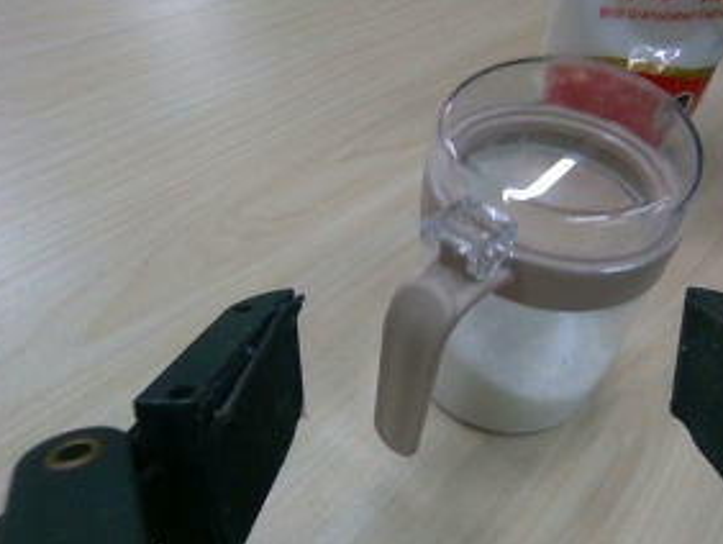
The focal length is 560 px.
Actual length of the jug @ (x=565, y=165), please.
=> 13.8 centimetres
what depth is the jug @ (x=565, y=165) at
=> 18.4 centimetres
